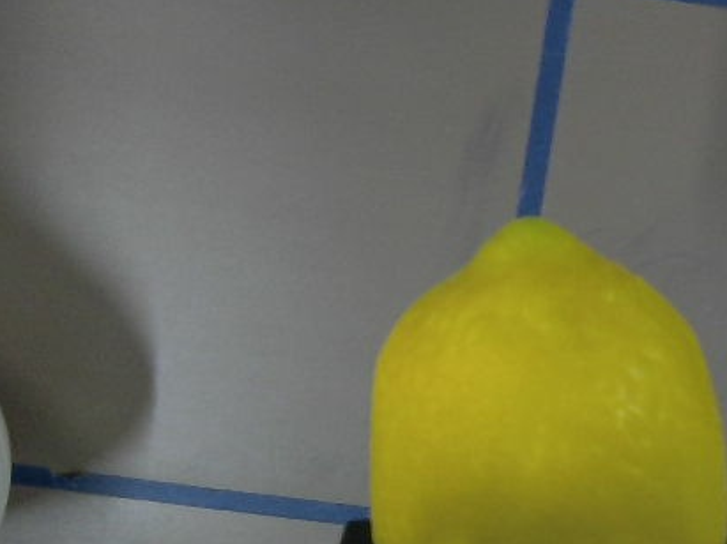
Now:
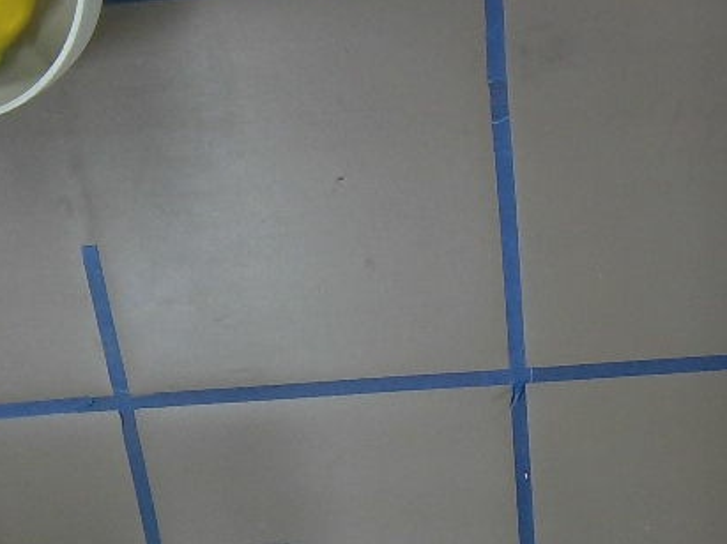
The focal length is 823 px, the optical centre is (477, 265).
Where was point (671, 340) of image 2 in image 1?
out of view
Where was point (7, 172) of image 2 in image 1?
out of view
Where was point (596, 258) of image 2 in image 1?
out of view
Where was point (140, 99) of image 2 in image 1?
out of view
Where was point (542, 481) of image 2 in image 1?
out of view
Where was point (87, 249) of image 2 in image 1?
out of view
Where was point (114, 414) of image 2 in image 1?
out of view
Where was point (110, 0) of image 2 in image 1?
[15, 477]
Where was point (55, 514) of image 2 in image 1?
out of view
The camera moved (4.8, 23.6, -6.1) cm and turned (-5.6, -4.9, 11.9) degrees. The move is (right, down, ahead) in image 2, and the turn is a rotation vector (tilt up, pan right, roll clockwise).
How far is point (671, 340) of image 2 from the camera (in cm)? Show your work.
Same point in image 1: out of view, so can't triangulate
Estimated depth ≈ 49.2 cm
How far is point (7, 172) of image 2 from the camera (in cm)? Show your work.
Same point in image 1: out of view, so can't triangulate
Estimated depth ≈ 47.2 cm
